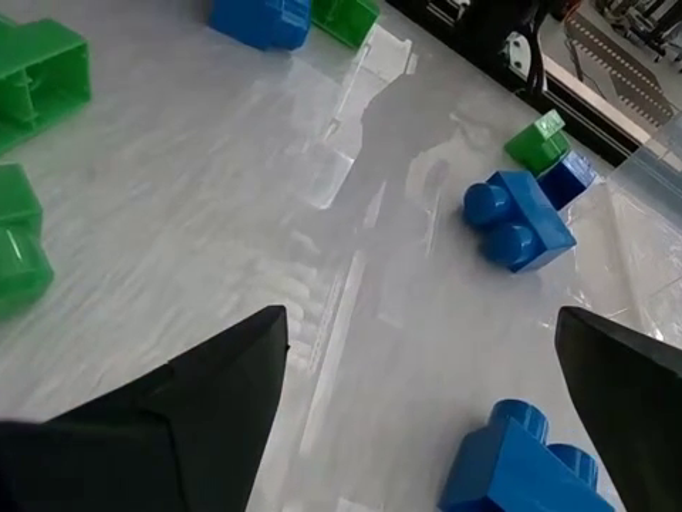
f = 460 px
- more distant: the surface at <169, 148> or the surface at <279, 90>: the surface at <279, 90>
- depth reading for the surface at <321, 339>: 21.0 centimeters
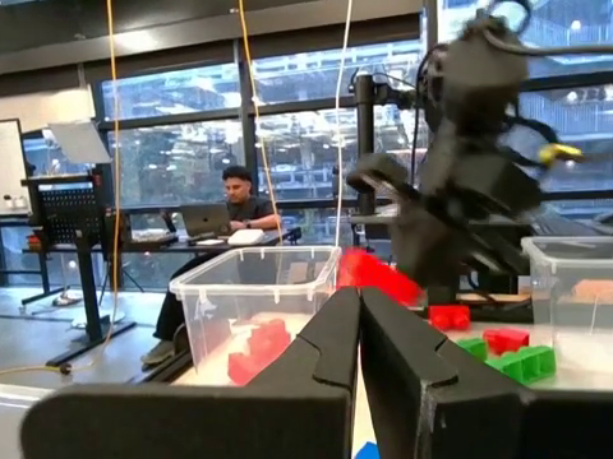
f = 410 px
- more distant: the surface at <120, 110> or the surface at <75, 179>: the surface at <120, 110>
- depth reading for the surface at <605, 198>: 296.5 centimeters
